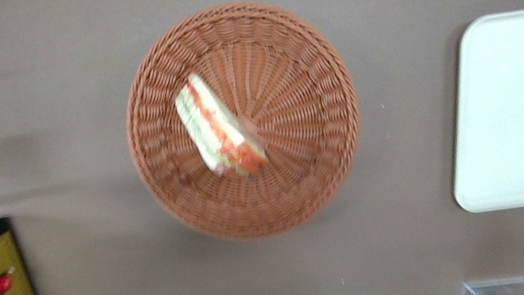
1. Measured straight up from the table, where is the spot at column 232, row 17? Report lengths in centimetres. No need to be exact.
5
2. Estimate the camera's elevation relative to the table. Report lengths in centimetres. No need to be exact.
51
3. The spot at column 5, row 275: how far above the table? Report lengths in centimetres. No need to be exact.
5
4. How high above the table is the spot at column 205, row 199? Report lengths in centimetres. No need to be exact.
2
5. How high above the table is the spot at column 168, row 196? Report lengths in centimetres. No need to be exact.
5
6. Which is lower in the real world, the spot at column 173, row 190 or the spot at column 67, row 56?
spot at column 67, row 56
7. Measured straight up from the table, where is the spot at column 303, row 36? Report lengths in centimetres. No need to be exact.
6
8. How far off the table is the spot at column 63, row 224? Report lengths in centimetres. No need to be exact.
0
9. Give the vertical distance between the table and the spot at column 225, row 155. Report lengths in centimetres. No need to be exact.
7
